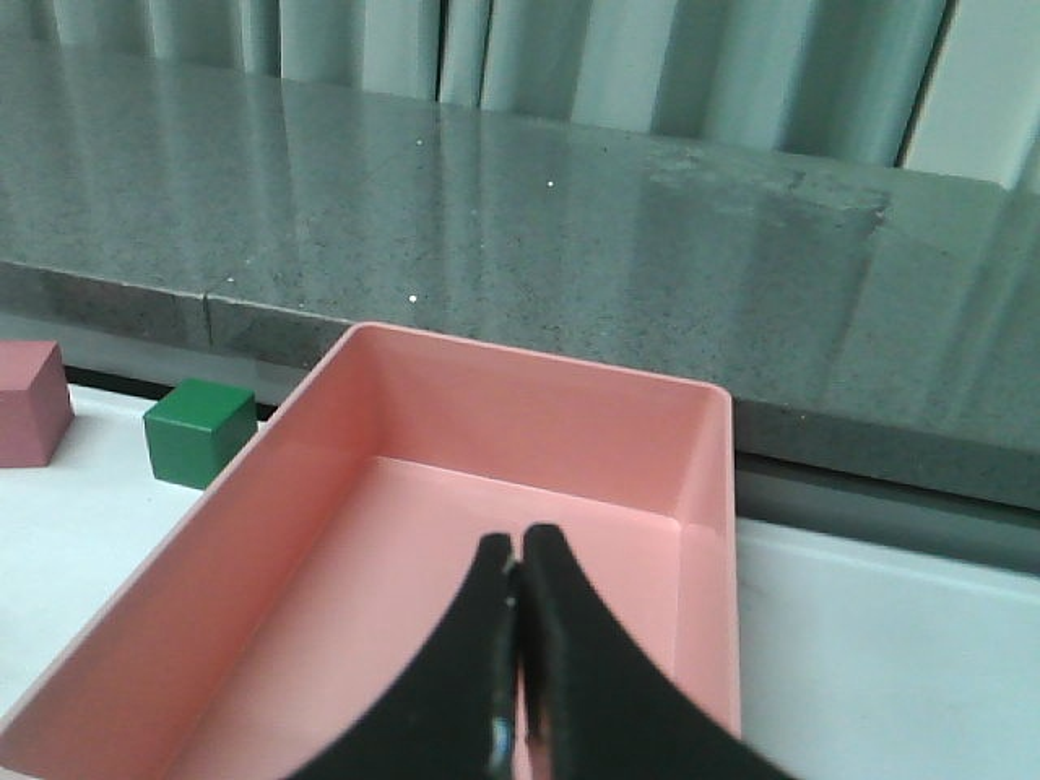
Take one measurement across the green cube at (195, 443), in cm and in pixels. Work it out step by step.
Actual size ~ 6.6 cm
Endpoints: (188, 484), (207, 382)
Size in pixels = sqrt((207 - 188)**2 + (484 - 382)**2) = 104 px
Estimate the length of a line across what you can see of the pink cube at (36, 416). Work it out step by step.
Actual size ~ 8.1 cm
Endpoints: (36, 342), (36, 465)
Size in pixels = 465 - 342 = 123 px
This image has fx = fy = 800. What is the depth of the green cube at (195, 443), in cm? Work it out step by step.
Distance = focal length * actual size / size in pixels = 800 * 6.6 / 104 = 50.8 cm
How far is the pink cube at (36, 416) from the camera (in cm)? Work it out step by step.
Distance = focal length * actual size / size in pixels = 800 * 8.1 / 123 = 52.7 cm
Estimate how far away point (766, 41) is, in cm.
102.0
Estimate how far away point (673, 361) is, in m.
0.524
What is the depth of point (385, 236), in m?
0.663
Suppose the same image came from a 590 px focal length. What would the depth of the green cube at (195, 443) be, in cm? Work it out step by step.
Distance = focal length * actual size / size in pixels = 590 * 6.6 / 104 = 37.4 cm
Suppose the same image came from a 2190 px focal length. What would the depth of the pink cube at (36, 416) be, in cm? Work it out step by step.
Distance = focal length * actual size / size in pixels = 2190 * 8.1 / 123 = 144.2 cm
